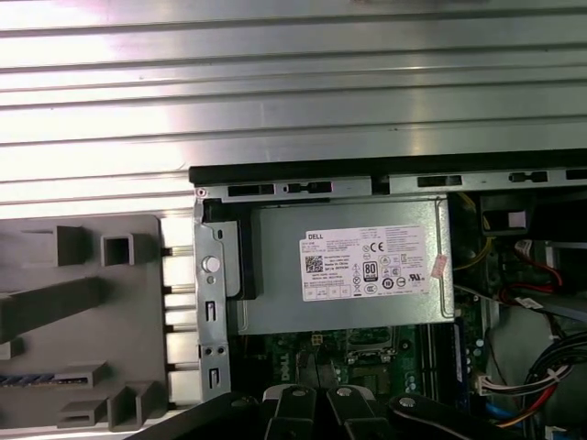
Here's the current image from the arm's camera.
lens-to-pixel (105, 236) distance: 0.33 m
d(pixel (441, 424), the power supply at pixel (340, 274)): 0.14 m
distance from camera to the power supply at pixel (340, 274): 0.22 m
